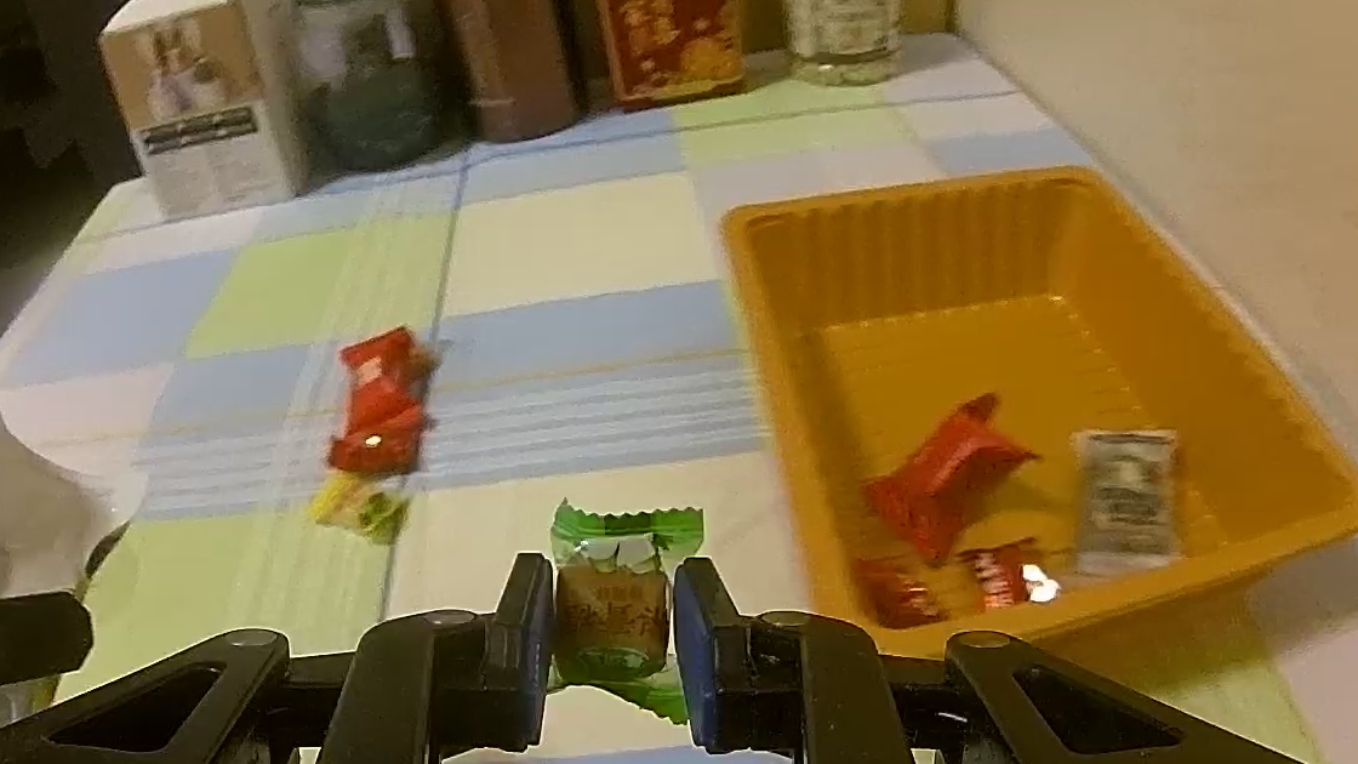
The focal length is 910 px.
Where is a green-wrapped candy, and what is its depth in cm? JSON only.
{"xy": [616, 597], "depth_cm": 13.6}
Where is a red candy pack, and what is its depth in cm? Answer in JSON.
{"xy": [380, 409], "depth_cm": 46.1}
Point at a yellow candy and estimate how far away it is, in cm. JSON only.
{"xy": [364, 508], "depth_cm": 41.1}
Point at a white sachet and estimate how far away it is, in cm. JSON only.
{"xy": [1122, 500], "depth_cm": 31.7}
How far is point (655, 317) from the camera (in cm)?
50.9
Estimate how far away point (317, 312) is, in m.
0.577
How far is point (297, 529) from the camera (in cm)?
42.0
